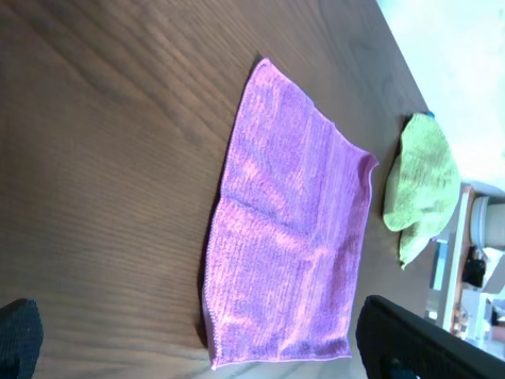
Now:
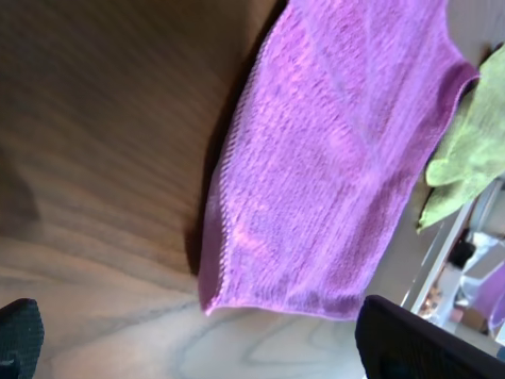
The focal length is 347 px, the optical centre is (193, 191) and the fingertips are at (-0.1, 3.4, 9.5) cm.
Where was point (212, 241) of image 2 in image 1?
[211, 326]
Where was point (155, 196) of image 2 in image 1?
[173, 310]
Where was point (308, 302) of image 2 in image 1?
[301, 351]
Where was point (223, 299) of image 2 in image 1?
[227, 360]
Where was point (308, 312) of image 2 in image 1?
[302, 358]
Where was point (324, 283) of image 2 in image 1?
[312, 333]
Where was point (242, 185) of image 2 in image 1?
[222, 289]
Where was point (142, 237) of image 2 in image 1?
[171, 333]
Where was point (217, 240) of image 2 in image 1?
[213, 325]
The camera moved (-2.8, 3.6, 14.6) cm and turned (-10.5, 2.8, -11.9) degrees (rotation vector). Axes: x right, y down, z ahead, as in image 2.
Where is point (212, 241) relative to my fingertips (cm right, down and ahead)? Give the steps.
Same point in image 1: (211, 326)
Lens distortion: small
Without the rotation = (211, 326) rotated by (10.5, -2.8, 11.9) degrees = (173, 256)
Shift in x = 173 - 212 = -39 px
Pixels from centre = 173 - 193 = -20 px
Depth = (focal length · move right - pixels from centre · move ahead) / shift = (347 · (-2.8) - (-20) · 14.6) / (-39) = (-971.6 - (-292)) / (-39) = -679.6 / (-39) = 17.4 cm
Right of the camera = (x - centre x) · depth / focal length = (212 - 193) · 17.4 / 347 = 1.0 cm
Down from the camera = (y - centre y) · depth / focal length = (241 - 191) · 17.4 / 347 = 2.5 cm
From the fingertips = (right, down, depth) - fingertips = (1.0, 2.5, 17.4) - (-0.1, 3.4, 9.5) = (1.1, -0.9, 7.9) cm
Would the fingertips close on that exact spot? no
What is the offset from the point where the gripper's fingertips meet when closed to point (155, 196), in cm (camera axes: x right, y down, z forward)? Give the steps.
Same point in image 1: (173, 310)
Lens distortion: small
Without the rotation = (173, 310) rotated by (10.5, -2.8, 11.9) degrees = (140, 235)
Shift in y = 235 - 196 = 39 px
Pixels from centre = 235 - 191 = 44 px
Depth = (focal length · move down - pixels from centre · move ahead) / shift = (347 · 3.6 - 44 · 14.6) / 39 = (1249.2 - 642.4) / 39 = 606.8 / 39 = 15.6 cm
Right of the camera = (x - centre x) · depth / focal length = (155 - 193) · 15.6 / 347 = -1.7 cm
Down from the camera = (y - centre y) · depth / focal length = (196 - 191) · 15.6 / 347 = 0.2 cm
From the fingertips = (right, down, depth) - fingertips = (-1.7, 0.2, 15.6) - (-0.1, 3.4, 9.5) = (-1.6, -3.2, 6.1) cm
Would the fingertips close on that exact spot? no
